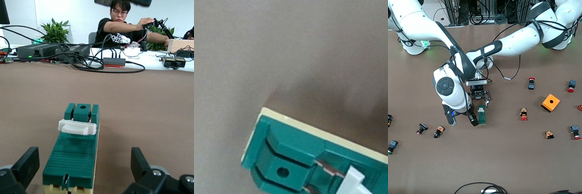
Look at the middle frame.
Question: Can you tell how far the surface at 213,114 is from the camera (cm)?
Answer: ~30.9 centimetres

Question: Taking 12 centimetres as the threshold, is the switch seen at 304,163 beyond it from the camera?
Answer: yes

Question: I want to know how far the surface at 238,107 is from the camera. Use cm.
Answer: ~30.5 centimetres

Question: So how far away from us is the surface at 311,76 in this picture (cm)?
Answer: ~29.4 centimetres

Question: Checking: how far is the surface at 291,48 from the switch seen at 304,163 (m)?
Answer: ~0.084 metres

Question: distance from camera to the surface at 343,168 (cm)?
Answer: ~28.1 centimetres

